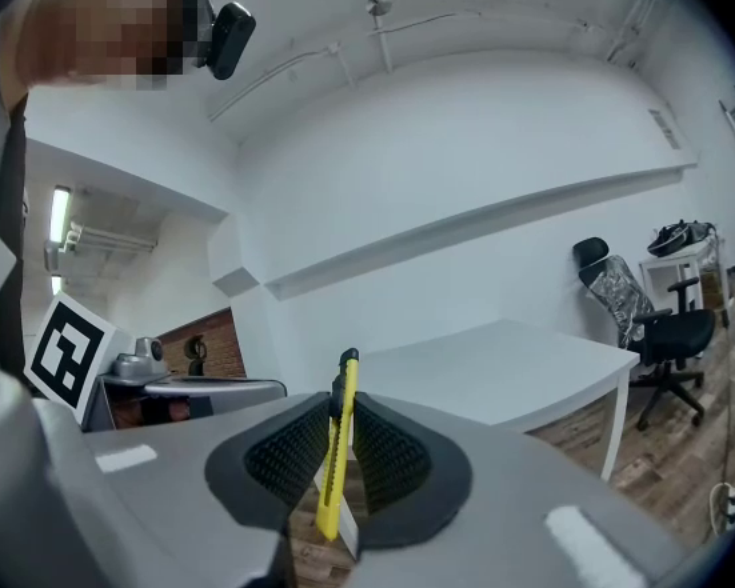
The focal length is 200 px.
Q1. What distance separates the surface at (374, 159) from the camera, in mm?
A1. 1298 mm

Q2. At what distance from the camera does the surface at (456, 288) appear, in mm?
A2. 1311 mm

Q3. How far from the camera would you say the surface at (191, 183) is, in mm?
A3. 1043 mm

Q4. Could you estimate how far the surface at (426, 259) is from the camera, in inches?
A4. 53.5 in

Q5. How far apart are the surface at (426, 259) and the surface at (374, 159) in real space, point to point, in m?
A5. 0.807 m

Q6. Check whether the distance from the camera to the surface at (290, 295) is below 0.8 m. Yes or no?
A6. no

